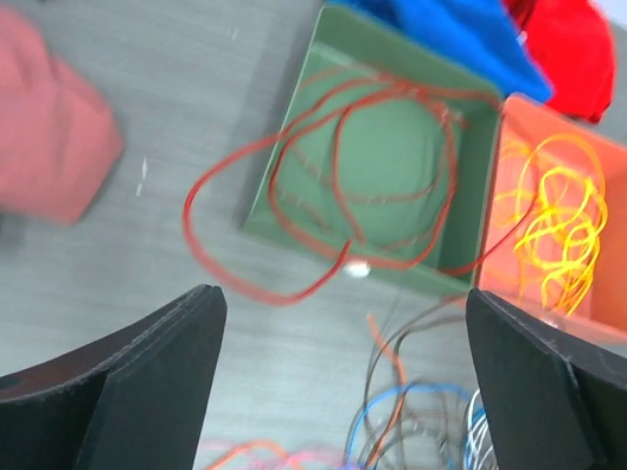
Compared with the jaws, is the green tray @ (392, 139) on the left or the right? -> right
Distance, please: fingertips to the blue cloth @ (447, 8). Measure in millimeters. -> 383
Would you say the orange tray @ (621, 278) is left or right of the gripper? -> right
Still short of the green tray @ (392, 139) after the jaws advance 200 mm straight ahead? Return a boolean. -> true
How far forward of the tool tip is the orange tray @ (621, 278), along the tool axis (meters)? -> 0.187
